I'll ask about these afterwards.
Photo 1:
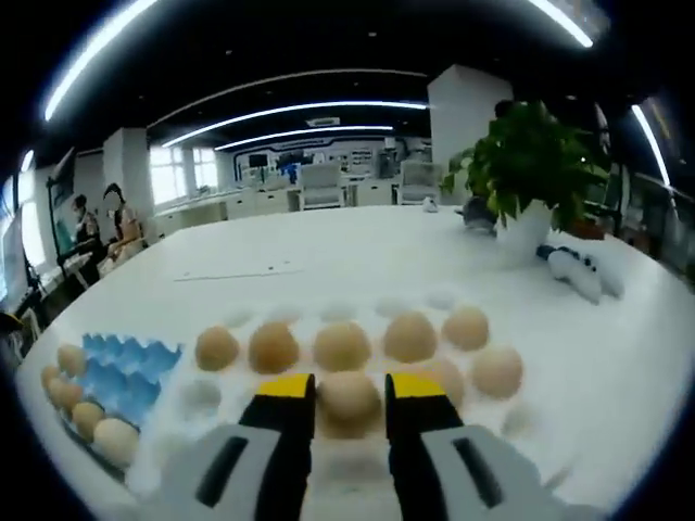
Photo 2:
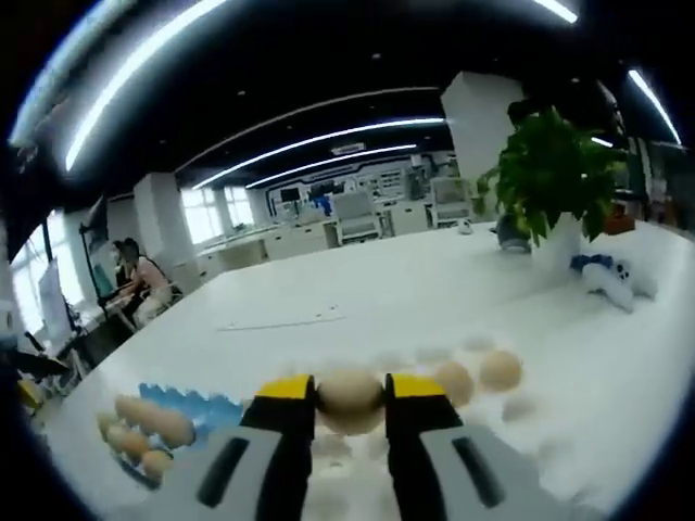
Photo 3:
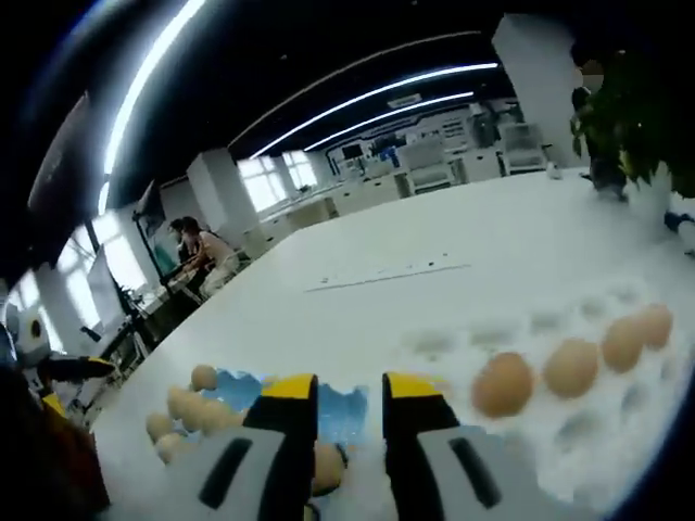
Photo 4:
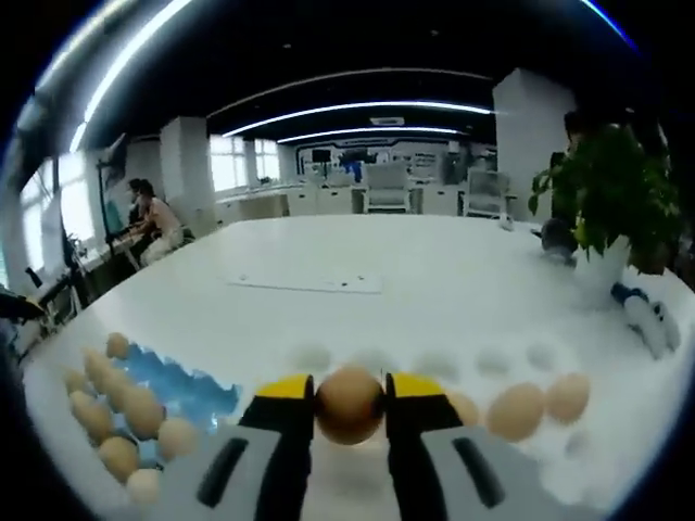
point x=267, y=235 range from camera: 0.70 metres.
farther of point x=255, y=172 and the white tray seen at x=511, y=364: Point x=255, y=172.
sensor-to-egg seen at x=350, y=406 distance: 0.09 metres.
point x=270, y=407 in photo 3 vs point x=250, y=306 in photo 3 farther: Point x=250, y=306 in photo 3.
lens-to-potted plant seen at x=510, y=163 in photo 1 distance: 0.30 metres.
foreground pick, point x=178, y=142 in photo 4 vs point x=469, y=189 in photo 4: Point x=469, y=189 in photo 4.
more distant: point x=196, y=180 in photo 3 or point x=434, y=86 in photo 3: Point x=434, y=86 in photo 3.
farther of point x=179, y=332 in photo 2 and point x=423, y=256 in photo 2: Point x=423, y=256 in photo 2.
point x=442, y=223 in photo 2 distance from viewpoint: 2.35 metres.
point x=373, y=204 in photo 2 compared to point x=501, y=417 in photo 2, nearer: Point x=501, y=417 in photo 2.
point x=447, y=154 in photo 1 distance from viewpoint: 2.82 metres.
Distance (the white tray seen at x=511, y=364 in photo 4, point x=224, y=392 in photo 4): 0.27 metres.
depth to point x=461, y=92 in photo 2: 2.24 metres.
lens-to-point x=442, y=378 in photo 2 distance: 0.16 metres.
